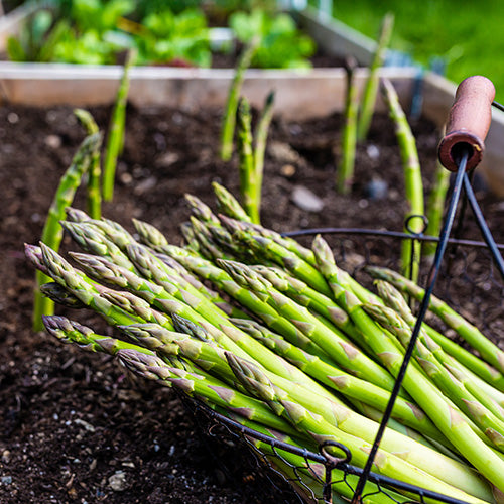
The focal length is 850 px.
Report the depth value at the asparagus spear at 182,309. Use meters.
Around 0.455 metres.
